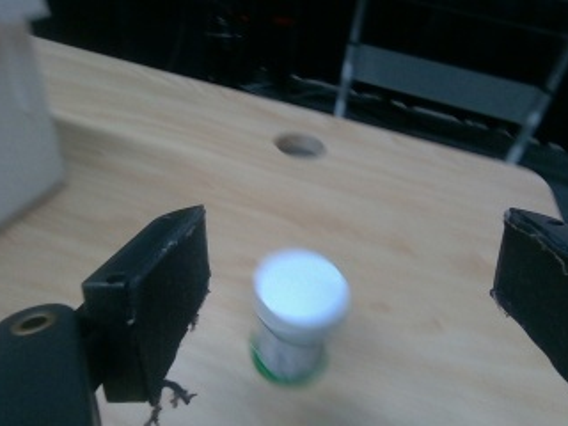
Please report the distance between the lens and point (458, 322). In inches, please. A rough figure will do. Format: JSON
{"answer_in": 9}
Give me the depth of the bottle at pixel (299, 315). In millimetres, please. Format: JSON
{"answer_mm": 159}
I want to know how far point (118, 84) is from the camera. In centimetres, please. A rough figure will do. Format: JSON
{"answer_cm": 44}
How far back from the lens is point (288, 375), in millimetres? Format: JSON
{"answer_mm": 188}
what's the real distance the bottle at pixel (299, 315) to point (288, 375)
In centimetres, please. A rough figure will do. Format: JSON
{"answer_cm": 5}
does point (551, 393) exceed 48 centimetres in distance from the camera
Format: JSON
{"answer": false}
